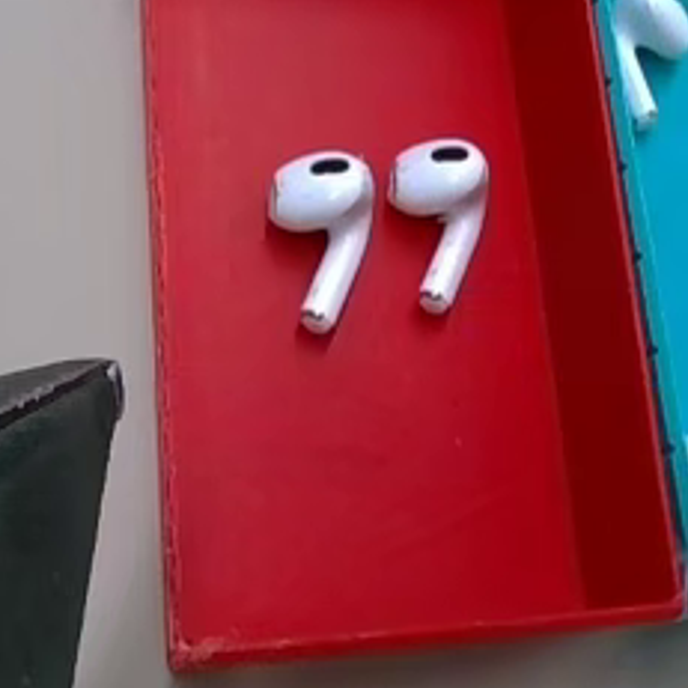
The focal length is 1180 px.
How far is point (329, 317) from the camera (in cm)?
19.9
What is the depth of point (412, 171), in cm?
20.9
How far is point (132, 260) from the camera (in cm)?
20.0
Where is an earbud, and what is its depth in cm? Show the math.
Pixel: (442, 171)
Endpoints: (439, 141), (439, 314)
Span in pixels = 314 - 141 = 173 px
Physical span ≈ 3.2 cm
Depth = focal length · physical span / span in pixels = 1180 · 3.2 / 173 = 21.8 cm
